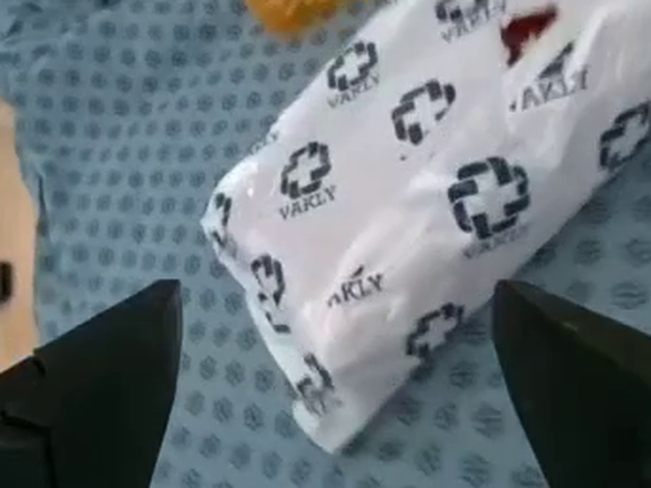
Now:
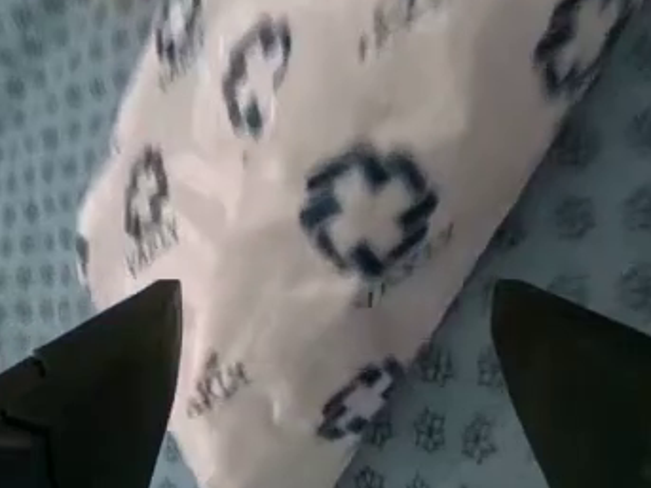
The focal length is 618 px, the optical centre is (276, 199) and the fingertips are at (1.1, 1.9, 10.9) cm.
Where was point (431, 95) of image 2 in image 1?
[545, 142]
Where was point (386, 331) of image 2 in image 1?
[469, 282]
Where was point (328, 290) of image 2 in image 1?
[452, 240]
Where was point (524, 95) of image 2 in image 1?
[589, 160]
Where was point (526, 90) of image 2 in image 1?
[590, 158]
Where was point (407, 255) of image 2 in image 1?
[502, 232]
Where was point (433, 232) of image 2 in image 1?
[519, 223]
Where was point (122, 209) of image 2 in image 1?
[277, 179]
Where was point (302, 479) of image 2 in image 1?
[382, 375]
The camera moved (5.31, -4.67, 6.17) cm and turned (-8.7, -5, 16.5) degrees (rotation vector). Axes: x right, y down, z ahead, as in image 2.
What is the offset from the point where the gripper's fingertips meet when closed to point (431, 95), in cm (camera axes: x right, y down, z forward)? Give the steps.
In image 1: (545, 142)
Lens distortion: small
Corrected for the turn = (545, 142) rotated by (8.7, 5, -16.5) degrees = (579, -47)
Disparity in x = 579 − 431 = 148 px
Pixels from centre = 579 − 276 = 303 px
Depth = (focal length × move right − pixels from centre × move ahead) ÷ disparity = (618 × 5.31 − 303 × 6.17) ÷ 148 = (3281.58 − 1869.51) ÷ 148 = 1412.07 ÷ 148 = 9.5 cm
Right of the camera = (x − centre x) × depth ÷ focal length = (431 − 276) × 9.5 ÷ 618 = 2.4 cm
Down from the camera = (y − centre y) × depth ÷ focal length = (95 − 199) × 9.5 ÷ 618 = -1.6 cm
From the fingertips = (right, down, depth) − fingertips = (2.4, -1.6, 9.5) − (1.1, 1.9, 10.9) = (1.3, -3.5, -1.4) cm
Is that point where the fingertips would close? no
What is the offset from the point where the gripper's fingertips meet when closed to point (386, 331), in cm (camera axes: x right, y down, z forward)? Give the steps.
In image 1: (469, 282)
Lens distortion: small
Corrected for the turn = (469, 282) rotated by (8.7, 5, -16.5) degrees = (532, 122)
Disparity in y = 122 − 331 = -209 px
Pixels from centre = 122 − 199 = -77 px
Depth = (focal length × move down − pixels from centre × move ahead) ÷ disparity = (618 × (-4.67) − (-77) × 6.17) ÷ (-209) = (-2886.06 − (-475.09)) ÷ (-209) = -2410.97 ÷ (-209) = 11.5 cm
Right of the camera = (x − centre x) × depth ÷ focal length = (386 − 276) × 11.5 ÷ 618 = 2.0 cm
Down from the camera = (y − centre y) × depth ÷ focal length = (331 − 199) × 11.5 ÷ 618 = 2.5 cm
From the fingertips = (right, down, depth) − fingertips = (2.0, 2.5, 11.5) − (1.1, 1.9, 10.9) = (0.9, 0.6, 0.6) cm
Is that point where the fingertips would close? yes
